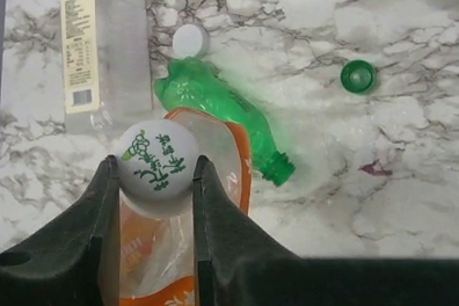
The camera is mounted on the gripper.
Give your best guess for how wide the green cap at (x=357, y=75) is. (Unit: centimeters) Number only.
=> 2.9
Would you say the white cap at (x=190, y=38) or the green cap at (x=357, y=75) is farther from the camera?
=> white cap
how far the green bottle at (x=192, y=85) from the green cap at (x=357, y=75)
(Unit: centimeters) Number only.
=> 15.1
